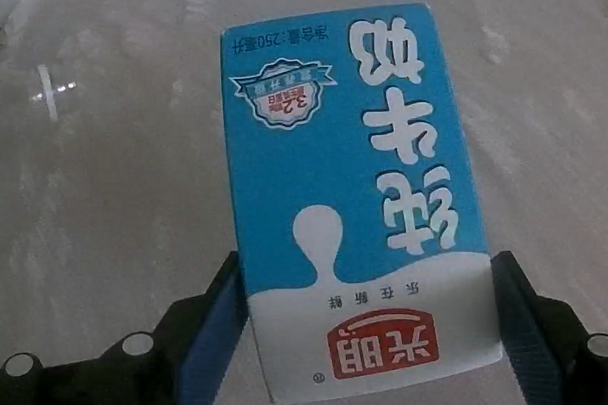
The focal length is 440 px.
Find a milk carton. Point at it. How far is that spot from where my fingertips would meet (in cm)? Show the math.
Where the fingertips would meet: at (371, 269), depth ≈ 12.9 cm
Milk carton: at (349, 194), depth ≈ 10.8 cm
Forward = object depth − fingertip depth = 10.8 − 12.9 = -2.1 cm
Right of the fingertips ≈ -0.6 cm
Down from the fingertips ≈ -2.5 cm
Straight-line distance = √(forward² + right² + down²) = √((-2.1)² + (-0.6)² + (-2.5)²) = 3.3 cm
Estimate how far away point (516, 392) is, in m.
0.16
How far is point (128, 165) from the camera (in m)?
0.27
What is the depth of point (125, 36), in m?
0.34
